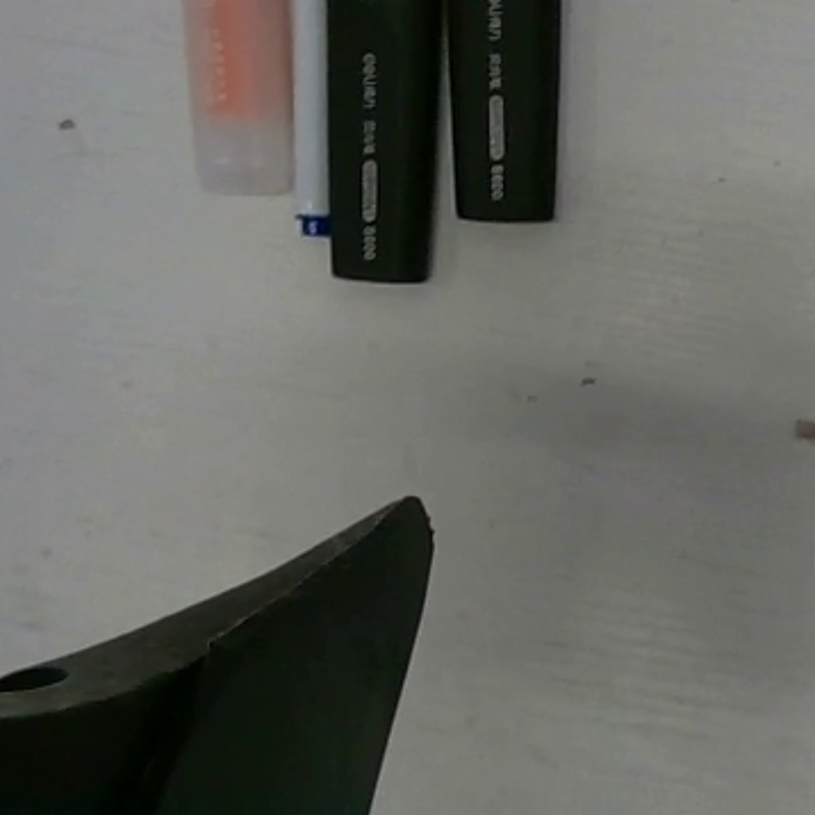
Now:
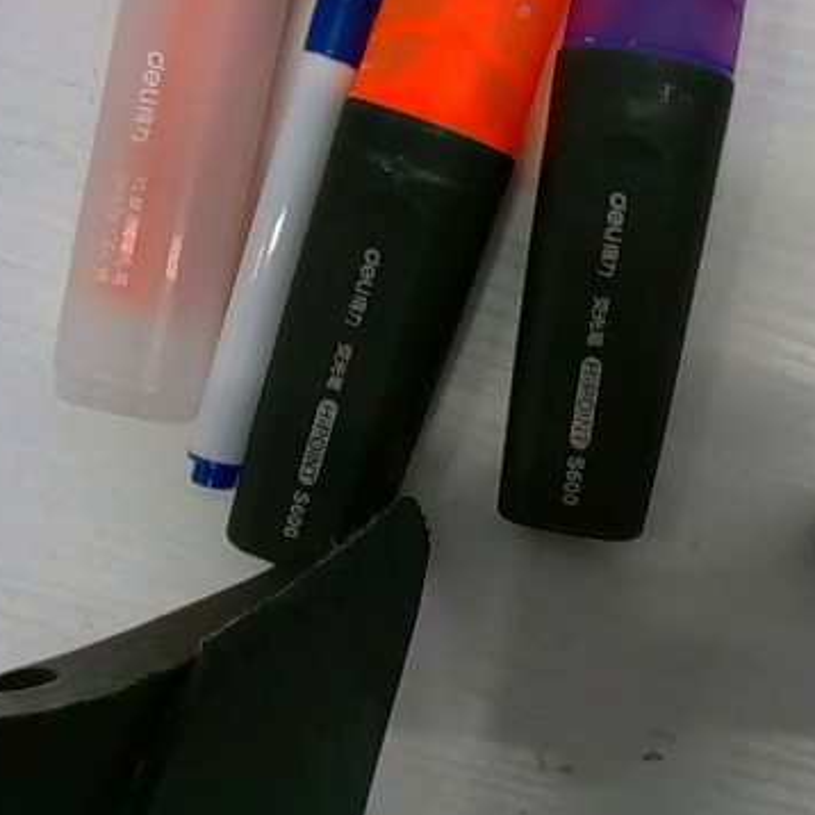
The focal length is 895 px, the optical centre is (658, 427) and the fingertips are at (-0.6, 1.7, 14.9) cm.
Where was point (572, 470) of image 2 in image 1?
[495, 174]
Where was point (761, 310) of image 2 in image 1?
[616, 48]
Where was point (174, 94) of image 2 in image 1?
out of view
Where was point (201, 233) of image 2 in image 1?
[263, 55]
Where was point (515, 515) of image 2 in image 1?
[468, 213]
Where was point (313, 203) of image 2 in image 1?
[326, 30]
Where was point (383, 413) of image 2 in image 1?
[408, 165]
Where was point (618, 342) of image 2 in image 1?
[511, 83]
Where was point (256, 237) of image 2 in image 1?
[298, 59]
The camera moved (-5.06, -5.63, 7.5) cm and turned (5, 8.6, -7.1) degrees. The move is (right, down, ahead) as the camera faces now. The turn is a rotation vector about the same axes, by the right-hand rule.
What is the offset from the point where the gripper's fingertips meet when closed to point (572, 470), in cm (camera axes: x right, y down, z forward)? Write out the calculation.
Same point in image 1: (495, 174)
Lens distortion: small
Without the rotation = (495, 174) rotated by (-5, -8.6, 7.1) degrees = (386, 222)
Shift in y = 222 - 470 = -248 px
Pixels from centre = 222 - 427 = -205 px
Depth = (focal length · move down - pixels from centre · move ahead) / shift = (895 · (-5.63) - (-205) · 7.5) / (-248) = (-5038.85 - (-1537.5)) / (-248) = -3501.35 / (-248) = 14.1 cm
Right of the camera = (x - centre x) · depth / focal length = (572 - 658) · 14.1 / 895 = -1.4 cm
Down from the camera = (y - centre y) · depth / focal length = (470 - 427) · 14.1 / 895 = 0.7 cm
Offset = (right, down, depth) - fingertips = (-1.4, 0.7, 14.1) - (-0.6, 1.7, 14.9) = (-0.8, -1.0, -0.8) cm
Is that point where the fingertips would close? maybe
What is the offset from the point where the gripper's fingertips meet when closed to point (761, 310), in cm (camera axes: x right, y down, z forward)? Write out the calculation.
Same point in image 1: (616, 48)
Lens distortion: small
Without the rotation = (616, 48) rotated by (-5, -8.6, 7.1) degrees = (525, 122)
Shift in x = 525 - 761 = -236 px
Pixels from centre = 525 - 658 = -133 px
Depth = (focal length · move right - pixels from centre · move ahead) / shift = (895 · (-5.06) - (-133) · 7.5) / (-236) = (-4528.7 - (-997.5)) / (-236) = -3531.2 / (-236) = 15.0 cm
Right of the camera = (x - centre x) · depth / focal length = (761 - 658) · 15.0 / 895 = 1.7 cm
Down from the camera = (y - centre y) · depth / focal length = (310 - 427) · 15.0 / 895 = -2.0 cm
Offset = (right, down, depth) - fingertips = (1.7, -2.0, 15.0) - (-0.6, 1.7, 14.9) = (2.3, -3.7, 0.1) cm
Is that point where the fingertips would close? no
